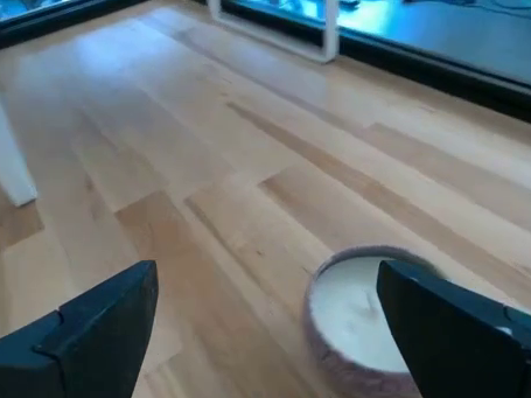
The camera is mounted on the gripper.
If a marble started at the round candle cup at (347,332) and rolled straight toward the left edge of the photo, would it cross the photo's centre line? yes
After a left-right mirror of this image, would the round candle cup sit in the right or left half? left
